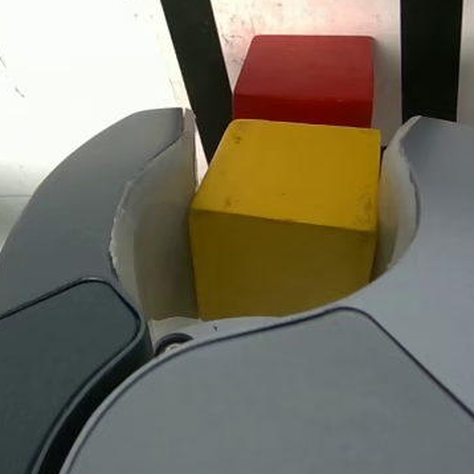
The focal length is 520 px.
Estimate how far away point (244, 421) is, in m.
0.052
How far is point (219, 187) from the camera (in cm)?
11.5
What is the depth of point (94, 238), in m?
0.081
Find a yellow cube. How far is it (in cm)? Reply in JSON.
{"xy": [290, 219], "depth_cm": 10.6}
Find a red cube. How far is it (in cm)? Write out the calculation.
Location: (306, 81)
Opposite edges: (240, 74), (375, 82)
Size in pixels = √((375 - 240)² + (82 - 74)²) = 135 px
True size ≈ 4.1 cm
Distance from the camera = focal length · true size / size in pixels = 520 · 4.1 / 135 = 15.8 cm
